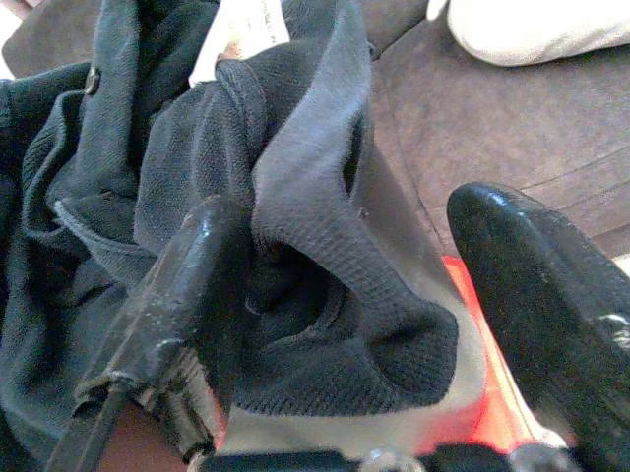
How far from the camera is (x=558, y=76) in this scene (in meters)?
0.482

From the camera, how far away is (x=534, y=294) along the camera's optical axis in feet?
0.221

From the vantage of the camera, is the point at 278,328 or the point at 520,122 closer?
the point at 278,328

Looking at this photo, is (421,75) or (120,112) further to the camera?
(421,75)

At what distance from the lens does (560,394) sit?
62 millimetres

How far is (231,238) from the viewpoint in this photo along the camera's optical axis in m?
0.076

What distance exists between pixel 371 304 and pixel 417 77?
2.121 ft

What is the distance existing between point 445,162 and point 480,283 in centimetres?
53.6

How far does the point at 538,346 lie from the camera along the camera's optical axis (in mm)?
67

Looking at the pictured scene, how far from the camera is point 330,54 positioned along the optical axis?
113 mm

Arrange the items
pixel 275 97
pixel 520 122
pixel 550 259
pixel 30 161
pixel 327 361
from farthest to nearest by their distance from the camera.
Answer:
pixel 520 122, pixel 30 161, pixel 275 97, pixel 327 361, pixel 550 259

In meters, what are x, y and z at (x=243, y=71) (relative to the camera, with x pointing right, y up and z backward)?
(-0.022, 0.049, -0.122)

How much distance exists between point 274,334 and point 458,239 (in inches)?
1.97

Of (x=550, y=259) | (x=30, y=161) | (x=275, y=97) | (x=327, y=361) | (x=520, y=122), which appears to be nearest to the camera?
(x=550, y=259)

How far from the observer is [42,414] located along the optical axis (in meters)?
0.122

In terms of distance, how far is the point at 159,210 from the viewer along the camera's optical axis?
0.396ft

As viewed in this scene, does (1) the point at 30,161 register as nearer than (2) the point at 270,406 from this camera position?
No

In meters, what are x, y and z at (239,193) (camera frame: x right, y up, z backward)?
(-0.021, 0.011, -0.111)

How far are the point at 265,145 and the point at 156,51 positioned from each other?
81mm

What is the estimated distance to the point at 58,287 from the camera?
143 millimetres

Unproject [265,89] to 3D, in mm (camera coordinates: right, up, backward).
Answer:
(-15, 44, -123)

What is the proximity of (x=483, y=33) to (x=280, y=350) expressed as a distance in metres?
0.574

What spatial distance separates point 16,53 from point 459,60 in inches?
36.34
